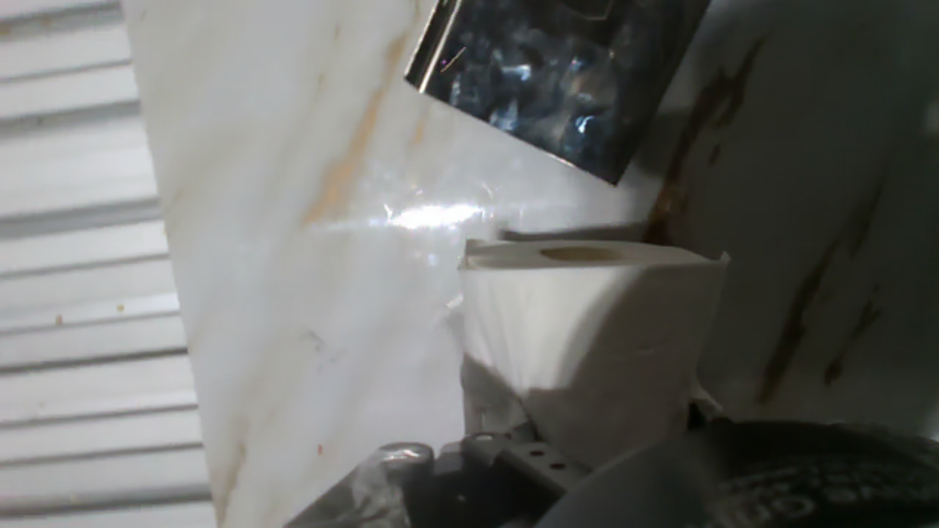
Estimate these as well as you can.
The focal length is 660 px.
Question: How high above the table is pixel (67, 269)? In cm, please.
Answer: 0.0 cm

